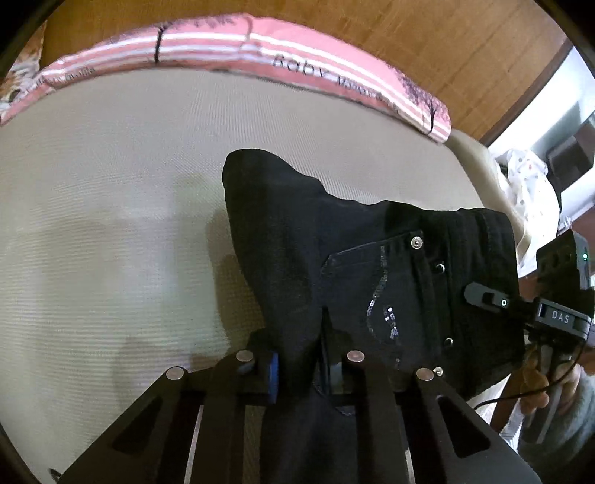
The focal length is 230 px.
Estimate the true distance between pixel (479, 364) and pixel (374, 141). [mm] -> Close to 341 millimetres.
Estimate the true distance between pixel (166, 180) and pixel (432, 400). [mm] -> Close to 232 millimetres.
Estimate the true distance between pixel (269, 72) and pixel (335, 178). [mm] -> Close to 223 millimetres.
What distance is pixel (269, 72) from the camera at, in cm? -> Estimated at 28.3 centimetres.
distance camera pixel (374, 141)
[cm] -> Approximately 33.1 centimetres.
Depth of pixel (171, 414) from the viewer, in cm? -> The depth is 4.6 centimetres.
